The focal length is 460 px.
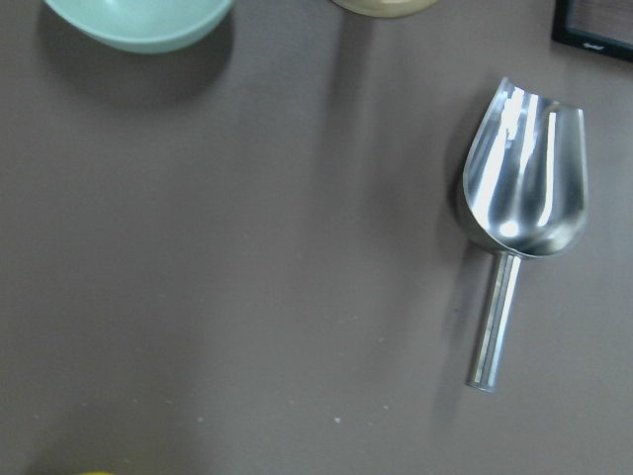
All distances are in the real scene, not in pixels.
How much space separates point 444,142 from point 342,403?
0.696ft

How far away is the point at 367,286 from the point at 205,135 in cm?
16.2

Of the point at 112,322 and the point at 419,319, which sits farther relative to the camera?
the point at 419,319

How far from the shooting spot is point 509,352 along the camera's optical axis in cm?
35.3

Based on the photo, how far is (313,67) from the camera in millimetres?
346

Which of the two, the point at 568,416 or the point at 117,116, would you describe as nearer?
the point at 117,116

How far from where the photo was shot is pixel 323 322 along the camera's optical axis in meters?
0.333

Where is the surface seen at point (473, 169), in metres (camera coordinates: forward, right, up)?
(0.319, 0.109, 0.046)

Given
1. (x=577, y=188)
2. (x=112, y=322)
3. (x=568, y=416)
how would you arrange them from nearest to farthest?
(x=112, y=322) < (x=577, y=188) < (x=568, y=416)

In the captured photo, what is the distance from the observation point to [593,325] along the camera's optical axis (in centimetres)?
36.5

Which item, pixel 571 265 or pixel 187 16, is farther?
pixel 571 265

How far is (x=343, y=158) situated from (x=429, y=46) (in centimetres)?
11.6

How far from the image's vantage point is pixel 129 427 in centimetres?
30.8

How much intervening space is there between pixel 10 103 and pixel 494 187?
345 millimetres

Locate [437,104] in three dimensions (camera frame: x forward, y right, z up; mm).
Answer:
(358, 94, 103)

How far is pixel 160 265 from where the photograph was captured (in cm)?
31.9

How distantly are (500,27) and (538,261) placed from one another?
0.192 m

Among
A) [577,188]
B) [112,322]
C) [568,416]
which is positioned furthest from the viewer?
[568,416]

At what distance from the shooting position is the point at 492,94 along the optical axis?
0.366m

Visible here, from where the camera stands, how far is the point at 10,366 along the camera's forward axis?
0.300 meters

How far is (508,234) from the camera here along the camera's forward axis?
0.328m

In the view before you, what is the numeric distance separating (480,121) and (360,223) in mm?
128

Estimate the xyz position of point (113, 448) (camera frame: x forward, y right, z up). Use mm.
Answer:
(306, -137, -143)
